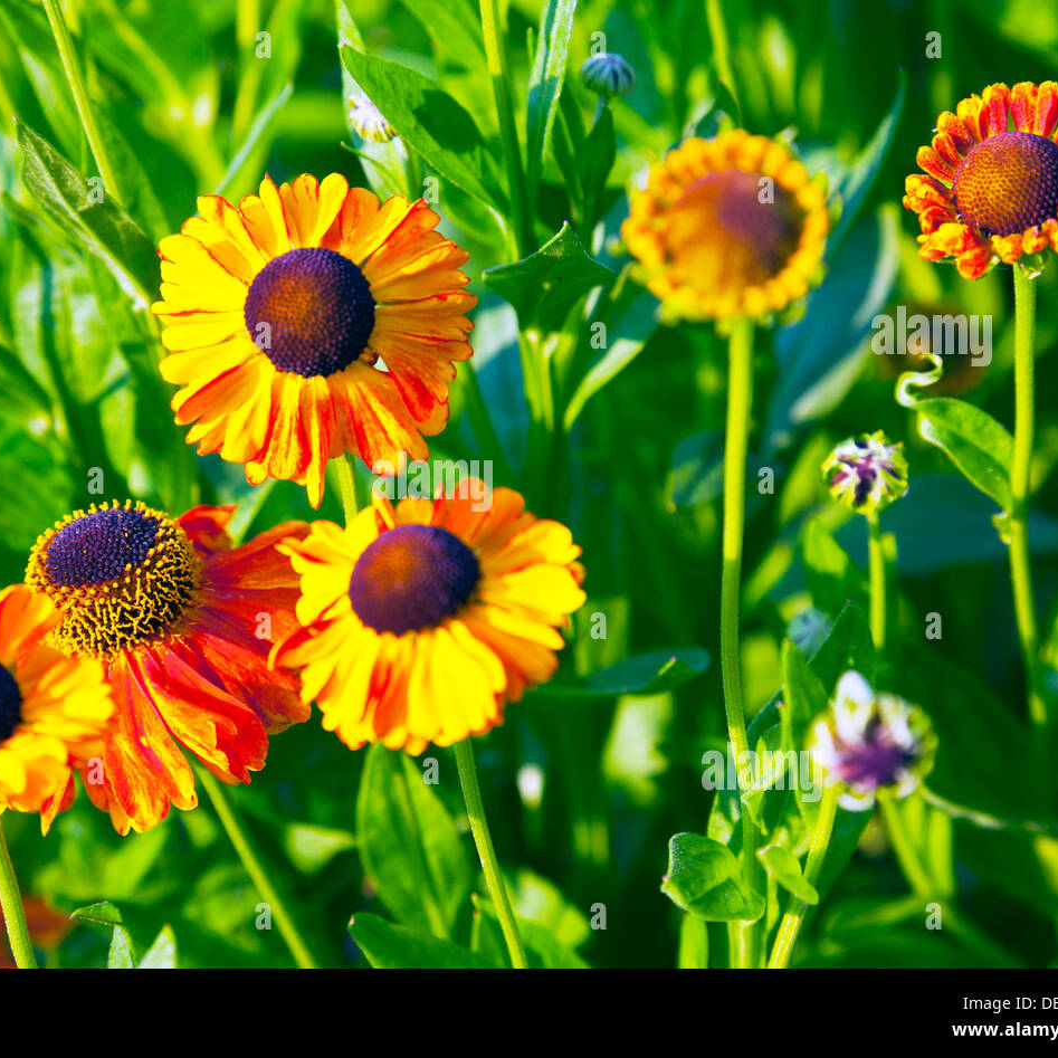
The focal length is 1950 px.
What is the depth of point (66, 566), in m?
0.34
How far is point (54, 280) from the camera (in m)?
0.42
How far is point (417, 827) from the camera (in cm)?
38.9
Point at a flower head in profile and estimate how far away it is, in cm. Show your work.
Pixel: (171, 647)
Edges: (142, 504), (194, 803)
Span in the image = √((194 − 142)² + (803 − 504)²) = 303 px
Real span ≈ 5.4 cm
Depth = focal length × real span ÷ span in the image = 1950 × 5.4 ÷ 303 = 34.8 cm
